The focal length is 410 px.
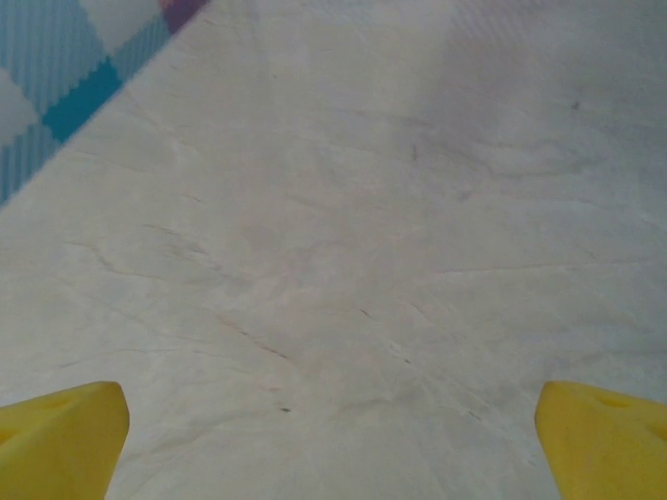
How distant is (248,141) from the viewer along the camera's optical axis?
261 millimetres

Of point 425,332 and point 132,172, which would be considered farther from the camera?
point 132,172

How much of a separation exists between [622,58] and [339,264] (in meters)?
0.26

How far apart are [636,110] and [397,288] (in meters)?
0.20

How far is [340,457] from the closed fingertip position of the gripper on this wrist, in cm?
7.2

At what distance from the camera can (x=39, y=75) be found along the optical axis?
0.31 m

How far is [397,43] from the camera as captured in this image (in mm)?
319

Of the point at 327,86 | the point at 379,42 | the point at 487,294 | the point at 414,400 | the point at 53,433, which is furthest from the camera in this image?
the point at 379,42

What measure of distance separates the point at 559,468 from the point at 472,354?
8.6 centimetres

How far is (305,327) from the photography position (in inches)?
7.19

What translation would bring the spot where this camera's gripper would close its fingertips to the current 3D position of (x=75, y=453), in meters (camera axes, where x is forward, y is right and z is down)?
(-0.017, -0.048, 0.003)

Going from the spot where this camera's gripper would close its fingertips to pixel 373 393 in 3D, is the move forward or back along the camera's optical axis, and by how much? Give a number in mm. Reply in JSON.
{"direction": "forward", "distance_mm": 71}

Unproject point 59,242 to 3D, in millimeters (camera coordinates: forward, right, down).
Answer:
(222, -146, -5)

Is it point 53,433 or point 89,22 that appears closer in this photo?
point 53,433

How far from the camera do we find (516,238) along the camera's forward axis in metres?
0.20

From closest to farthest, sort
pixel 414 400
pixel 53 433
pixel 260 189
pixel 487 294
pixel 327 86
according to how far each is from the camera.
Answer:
pixel 53 433
pixel 414 400
pixel 487 294
pixel 260 189
pixel 327 86

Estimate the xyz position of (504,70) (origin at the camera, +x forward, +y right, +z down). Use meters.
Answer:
(0.288, 0.126, -0.129)

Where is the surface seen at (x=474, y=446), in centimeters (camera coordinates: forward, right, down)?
(15.0, 5.4, 7.2)

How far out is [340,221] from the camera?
8.54 inches

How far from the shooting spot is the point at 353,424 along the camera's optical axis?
0.518 ft

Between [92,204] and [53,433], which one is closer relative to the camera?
[53,433]

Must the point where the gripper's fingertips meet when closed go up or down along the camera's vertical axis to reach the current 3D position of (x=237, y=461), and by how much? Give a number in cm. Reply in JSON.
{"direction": "down", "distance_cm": 4.4}

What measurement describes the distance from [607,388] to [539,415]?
9.1cm

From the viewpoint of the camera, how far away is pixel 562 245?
199mm

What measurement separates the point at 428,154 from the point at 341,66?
0.11m

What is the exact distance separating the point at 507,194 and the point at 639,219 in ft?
0.21

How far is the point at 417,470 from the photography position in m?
0.15
